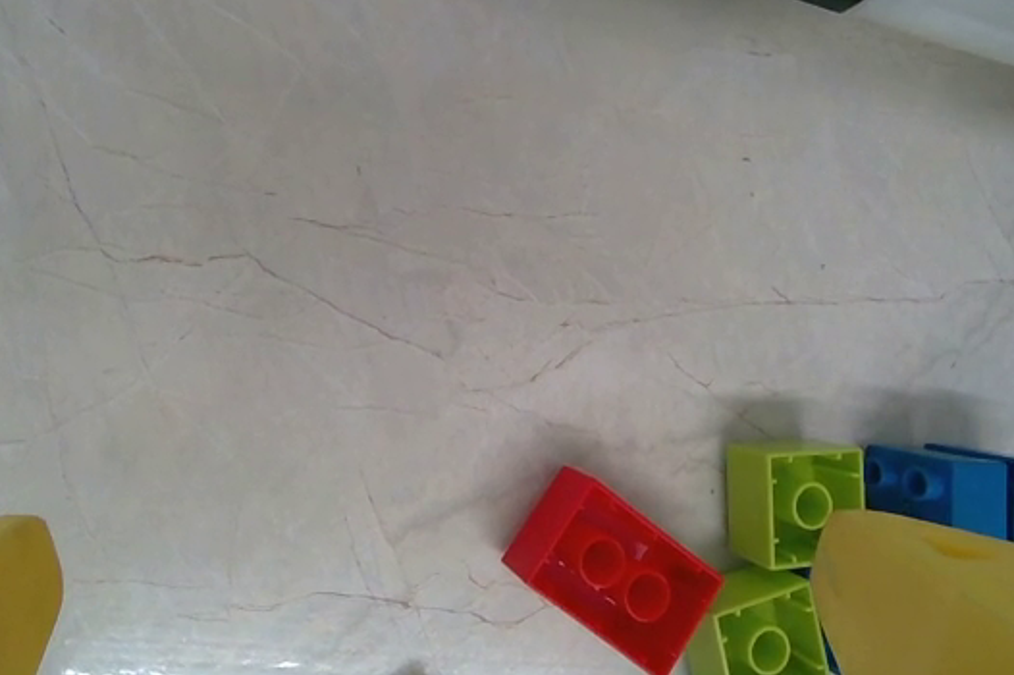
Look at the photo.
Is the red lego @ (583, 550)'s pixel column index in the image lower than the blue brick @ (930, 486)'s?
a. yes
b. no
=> a
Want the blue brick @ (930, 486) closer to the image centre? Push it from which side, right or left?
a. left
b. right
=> b
